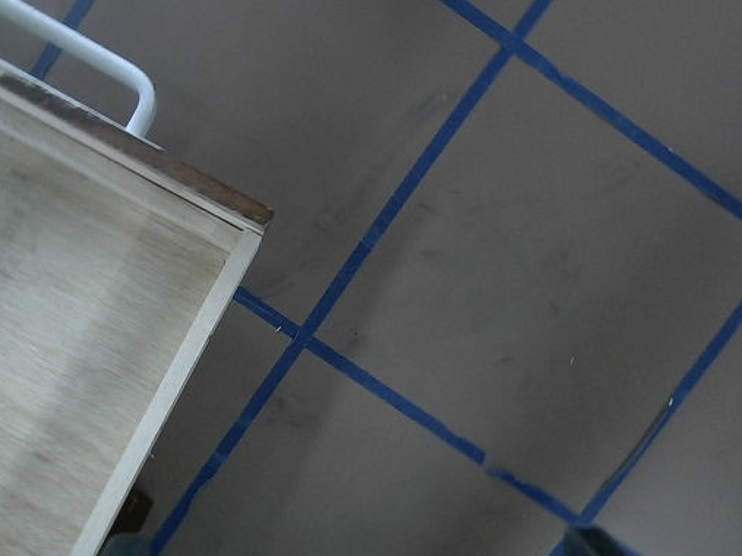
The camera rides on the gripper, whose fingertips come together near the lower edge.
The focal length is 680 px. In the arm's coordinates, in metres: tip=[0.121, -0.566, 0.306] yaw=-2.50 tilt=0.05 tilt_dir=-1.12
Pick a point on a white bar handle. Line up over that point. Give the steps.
White bar handle: pixel (56, 31)
Going straight down, the gripper lands at: (319, 359)
Error right in the picture ≈ -0.125 m
Error up in the picture ≈ 0.180 m
Picture right, in the arm's axes = (cos(yaw), sin(yaw)) = (cos(-2.50), sin(-2.50)) = (-0.801, -0.598)
Picture up, in the arm's axes = (-sin(yaw), cos(yaw)) = (0.598, -0.801)
Move = error right × picture right + error up × picture up = -0.125 × (-0.801, -0.598) + 0.180 × (0.598, -0.801) = (0.208, -0.069) m
Goal = tip + move = (0.121, -0.566) + (0.208, -0.069) = (0.329, -0.635) m
Distance to move = √(0.208² + (-0.069)²) = 0.219 m
Lined up already (within 0.02 m)? 0.219 ≥ 0.02, so no
